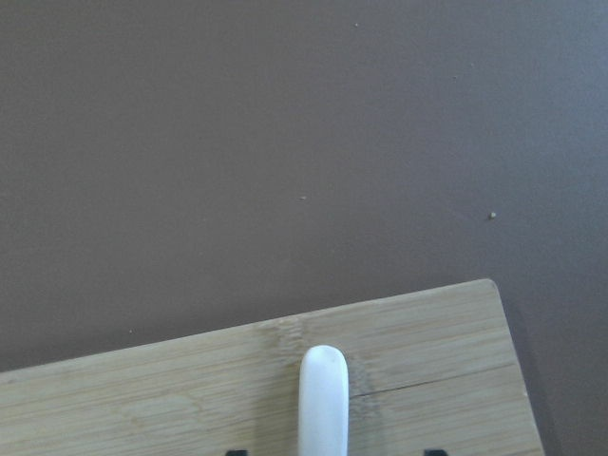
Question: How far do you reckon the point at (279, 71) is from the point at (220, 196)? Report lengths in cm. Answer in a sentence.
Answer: They're about 6.8 cm apart.

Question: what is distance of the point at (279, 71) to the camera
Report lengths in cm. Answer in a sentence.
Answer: The depth is 21.3 cm.

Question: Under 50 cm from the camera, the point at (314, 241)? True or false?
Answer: true

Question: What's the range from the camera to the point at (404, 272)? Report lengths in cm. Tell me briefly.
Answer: About 19.3 cm from the camera.

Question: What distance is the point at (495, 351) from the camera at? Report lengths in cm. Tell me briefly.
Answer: About 17.5 cm.

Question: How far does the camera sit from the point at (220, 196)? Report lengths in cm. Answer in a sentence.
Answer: It's 19.9 cm away.

